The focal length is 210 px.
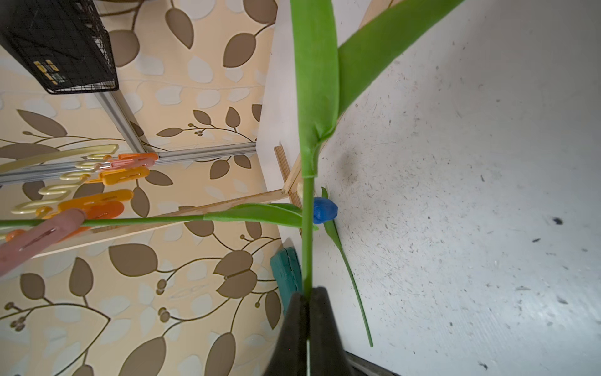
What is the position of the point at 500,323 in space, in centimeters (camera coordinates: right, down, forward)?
(17.5, 11.6, 18.7)

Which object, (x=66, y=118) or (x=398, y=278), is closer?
(x=398, y=278)

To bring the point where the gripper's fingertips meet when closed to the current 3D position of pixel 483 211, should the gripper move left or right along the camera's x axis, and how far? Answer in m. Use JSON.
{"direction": "right", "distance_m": 0.155}

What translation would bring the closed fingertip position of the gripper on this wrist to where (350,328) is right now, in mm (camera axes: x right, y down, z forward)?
(92, 228, 340)

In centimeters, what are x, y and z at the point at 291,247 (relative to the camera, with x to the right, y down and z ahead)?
(-4.3, 19.3, 69.1)

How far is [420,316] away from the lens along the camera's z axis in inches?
10.49

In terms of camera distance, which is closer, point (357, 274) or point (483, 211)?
point (483, 211)

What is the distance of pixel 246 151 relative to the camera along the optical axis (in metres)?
0.950

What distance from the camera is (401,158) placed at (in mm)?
250

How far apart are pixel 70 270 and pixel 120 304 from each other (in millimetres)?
172

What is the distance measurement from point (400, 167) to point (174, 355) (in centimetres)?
79.0

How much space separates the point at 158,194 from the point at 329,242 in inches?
27.41

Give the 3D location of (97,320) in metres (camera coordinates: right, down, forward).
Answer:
(-0.589, 0.361, 0.595)

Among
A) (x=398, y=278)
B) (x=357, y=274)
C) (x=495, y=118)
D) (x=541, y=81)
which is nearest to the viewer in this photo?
(x=541, y=81)

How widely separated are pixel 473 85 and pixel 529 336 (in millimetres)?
197

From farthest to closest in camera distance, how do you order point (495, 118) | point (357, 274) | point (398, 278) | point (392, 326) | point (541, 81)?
point (357, 274), point (392, 326), point (398, 278), point (495, 118), point (541, 81)

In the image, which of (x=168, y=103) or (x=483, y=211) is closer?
(x=483, y=211)

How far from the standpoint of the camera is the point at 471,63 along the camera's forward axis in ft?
0.566

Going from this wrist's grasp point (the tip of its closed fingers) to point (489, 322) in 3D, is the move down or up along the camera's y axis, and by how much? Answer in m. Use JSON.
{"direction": "down", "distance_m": 0.070}

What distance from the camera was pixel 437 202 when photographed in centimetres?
22.0

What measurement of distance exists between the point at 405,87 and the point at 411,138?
5.2cm

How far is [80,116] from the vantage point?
0.581m

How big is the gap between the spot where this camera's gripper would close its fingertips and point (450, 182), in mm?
185

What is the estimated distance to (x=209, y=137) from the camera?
0.829 m

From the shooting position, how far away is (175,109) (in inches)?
26.07

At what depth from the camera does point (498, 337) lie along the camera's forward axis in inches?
7.50

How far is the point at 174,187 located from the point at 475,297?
2.991ft
